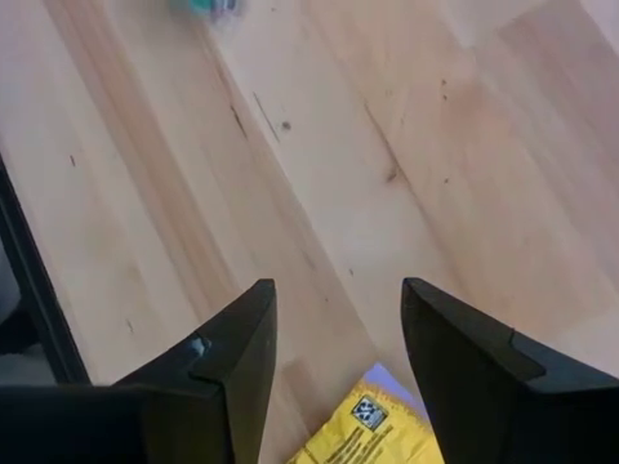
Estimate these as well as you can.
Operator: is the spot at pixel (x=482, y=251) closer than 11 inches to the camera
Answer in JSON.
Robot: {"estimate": true}
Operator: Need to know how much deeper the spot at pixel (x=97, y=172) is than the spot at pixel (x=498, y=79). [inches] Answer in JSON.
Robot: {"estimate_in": 2.1}
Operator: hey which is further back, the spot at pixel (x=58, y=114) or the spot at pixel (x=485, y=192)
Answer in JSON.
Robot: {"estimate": "spot at pixel (x=58, y=114)"}
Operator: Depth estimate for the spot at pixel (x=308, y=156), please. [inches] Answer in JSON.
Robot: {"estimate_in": 7.3}
